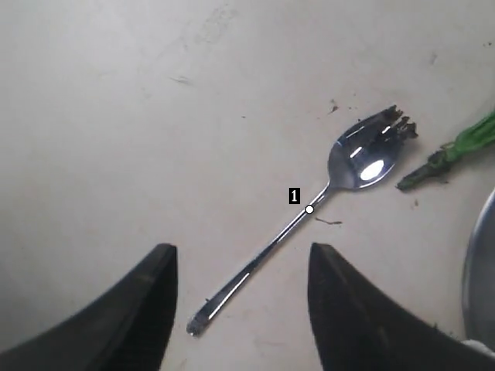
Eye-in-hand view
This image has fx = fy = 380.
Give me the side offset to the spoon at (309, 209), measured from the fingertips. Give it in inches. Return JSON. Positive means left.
{"left_in": -1.8}
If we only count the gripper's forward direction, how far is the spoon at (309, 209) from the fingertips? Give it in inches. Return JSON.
{"estimate_in": 5.5}
